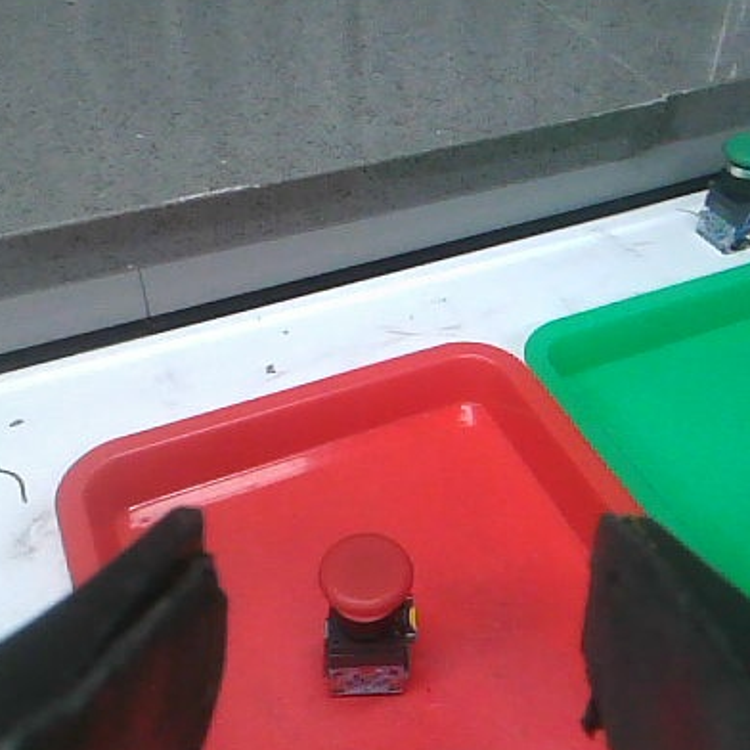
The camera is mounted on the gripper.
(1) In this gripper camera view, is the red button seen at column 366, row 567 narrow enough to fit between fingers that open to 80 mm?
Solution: Yes
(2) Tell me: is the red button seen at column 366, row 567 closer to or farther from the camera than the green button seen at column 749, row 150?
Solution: Closer
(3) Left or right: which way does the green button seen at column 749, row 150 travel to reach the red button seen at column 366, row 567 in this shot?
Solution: Left
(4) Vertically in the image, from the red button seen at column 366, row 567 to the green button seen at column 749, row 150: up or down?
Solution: Up
